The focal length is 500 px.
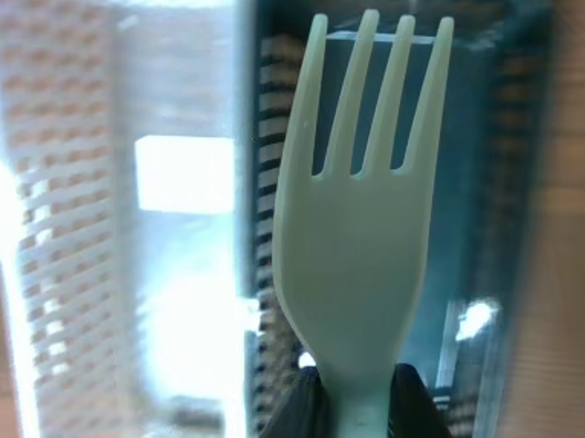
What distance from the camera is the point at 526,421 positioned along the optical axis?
1.020 feet

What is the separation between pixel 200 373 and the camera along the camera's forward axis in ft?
1.176

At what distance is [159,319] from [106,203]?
9.0 centimetres

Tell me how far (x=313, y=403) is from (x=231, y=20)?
26.5 centimetres

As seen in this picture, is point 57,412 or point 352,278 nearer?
point 352,278

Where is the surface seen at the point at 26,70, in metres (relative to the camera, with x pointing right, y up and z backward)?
(-0.126, 0.071, -0.254)

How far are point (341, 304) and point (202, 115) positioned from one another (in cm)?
24.8

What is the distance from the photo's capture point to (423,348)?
1.015ft

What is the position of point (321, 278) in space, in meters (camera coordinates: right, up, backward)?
(0.005, -0.010, -0.086)

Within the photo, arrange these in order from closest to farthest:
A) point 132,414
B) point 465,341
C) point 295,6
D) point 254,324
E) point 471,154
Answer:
point 295,6 → point 254,324 → point 471,154 → point 465,341 → point 132,414

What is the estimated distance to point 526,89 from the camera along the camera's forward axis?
207 millimetres

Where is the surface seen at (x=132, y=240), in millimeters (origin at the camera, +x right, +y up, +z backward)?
(-105, -14, -344)

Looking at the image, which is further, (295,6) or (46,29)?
(46,29)

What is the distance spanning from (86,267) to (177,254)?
55mm

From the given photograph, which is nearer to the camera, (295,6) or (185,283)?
(295,6)

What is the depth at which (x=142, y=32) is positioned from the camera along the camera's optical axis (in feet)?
1.014

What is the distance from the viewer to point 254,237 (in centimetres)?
23.6

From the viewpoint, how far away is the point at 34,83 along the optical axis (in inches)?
10.18

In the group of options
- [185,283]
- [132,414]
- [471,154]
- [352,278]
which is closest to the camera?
[352,278]

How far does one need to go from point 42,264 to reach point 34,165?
0.053m

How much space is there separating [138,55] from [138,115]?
36 millimetres

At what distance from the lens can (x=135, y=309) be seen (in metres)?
0.357

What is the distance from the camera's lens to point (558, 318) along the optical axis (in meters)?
0.291
